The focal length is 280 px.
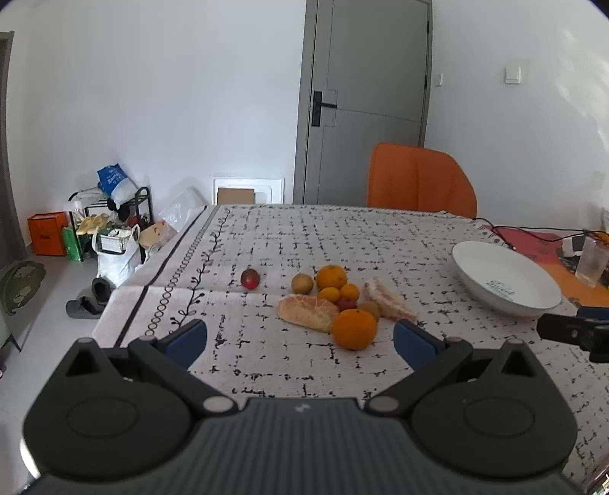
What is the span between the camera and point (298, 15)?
4.281 ft

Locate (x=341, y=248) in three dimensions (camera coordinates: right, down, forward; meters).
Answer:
(0.063, -0.011, 0.451)

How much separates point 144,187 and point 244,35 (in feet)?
3.93

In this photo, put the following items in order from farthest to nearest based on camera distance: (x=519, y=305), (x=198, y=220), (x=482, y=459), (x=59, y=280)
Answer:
(x=59, y=280)
(x=198, y=220)
(x=519, y=305)
(x=482, y=459)

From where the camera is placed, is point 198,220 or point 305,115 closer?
point 198,220

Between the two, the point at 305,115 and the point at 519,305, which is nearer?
the point at 519,305

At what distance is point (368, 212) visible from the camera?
0.65 meters

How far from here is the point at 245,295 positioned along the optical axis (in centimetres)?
32.7

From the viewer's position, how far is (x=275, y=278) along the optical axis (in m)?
0.36

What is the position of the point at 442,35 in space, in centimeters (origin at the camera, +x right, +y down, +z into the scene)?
(92.2, -143.8, 126.4)

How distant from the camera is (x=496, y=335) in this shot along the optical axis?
276 mm

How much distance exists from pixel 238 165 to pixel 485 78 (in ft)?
5.15

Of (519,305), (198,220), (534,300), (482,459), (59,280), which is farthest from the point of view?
(59,280)

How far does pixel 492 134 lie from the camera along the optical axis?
1.07m

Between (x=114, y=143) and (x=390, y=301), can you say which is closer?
(x=390, y=301)

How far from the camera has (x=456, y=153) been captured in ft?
4.57

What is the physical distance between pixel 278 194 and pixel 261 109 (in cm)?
56.9

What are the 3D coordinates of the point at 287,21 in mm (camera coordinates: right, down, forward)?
(-93, -1458, 1324)

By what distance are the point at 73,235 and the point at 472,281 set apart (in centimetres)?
228.8

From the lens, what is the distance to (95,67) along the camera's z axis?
1.25 meters

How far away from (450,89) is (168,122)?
70.94 inches

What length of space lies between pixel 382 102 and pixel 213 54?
3.727 ft

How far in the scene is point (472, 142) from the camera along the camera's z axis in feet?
4.07
